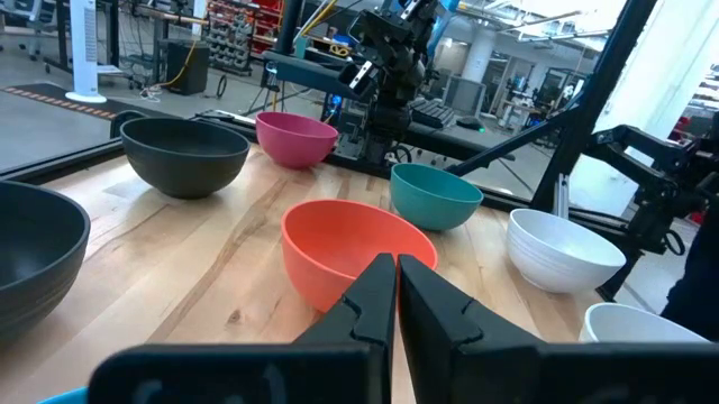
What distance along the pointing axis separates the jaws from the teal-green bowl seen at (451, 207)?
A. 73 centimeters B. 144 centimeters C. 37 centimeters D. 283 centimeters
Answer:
C.
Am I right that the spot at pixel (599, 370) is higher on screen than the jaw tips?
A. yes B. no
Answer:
B.
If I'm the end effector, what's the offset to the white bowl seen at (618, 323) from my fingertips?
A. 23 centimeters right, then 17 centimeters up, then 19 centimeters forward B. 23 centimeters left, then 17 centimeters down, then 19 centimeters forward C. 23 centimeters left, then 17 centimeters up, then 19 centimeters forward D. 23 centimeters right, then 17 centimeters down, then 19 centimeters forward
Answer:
D.
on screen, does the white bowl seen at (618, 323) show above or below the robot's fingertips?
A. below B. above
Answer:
A.
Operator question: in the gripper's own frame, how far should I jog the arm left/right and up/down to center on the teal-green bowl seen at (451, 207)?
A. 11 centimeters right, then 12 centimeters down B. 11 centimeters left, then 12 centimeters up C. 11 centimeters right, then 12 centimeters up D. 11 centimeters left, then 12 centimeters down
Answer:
A.
